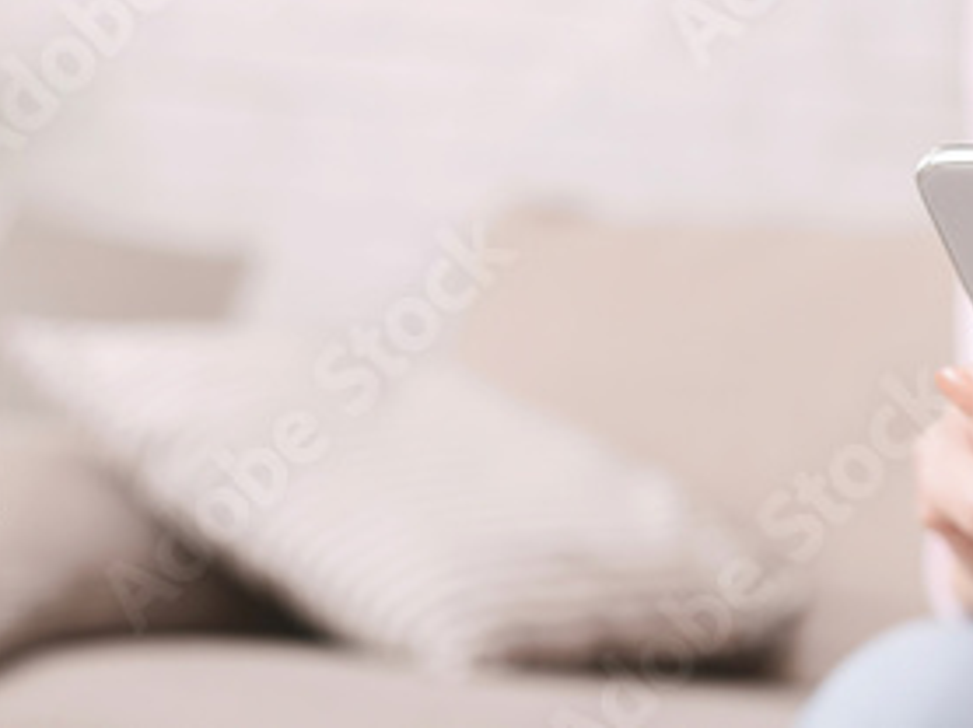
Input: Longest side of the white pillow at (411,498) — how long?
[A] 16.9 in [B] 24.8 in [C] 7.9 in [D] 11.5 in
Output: [A] 16.9 in
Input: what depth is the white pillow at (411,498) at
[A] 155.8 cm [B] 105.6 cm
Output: [A] 155.8 cm
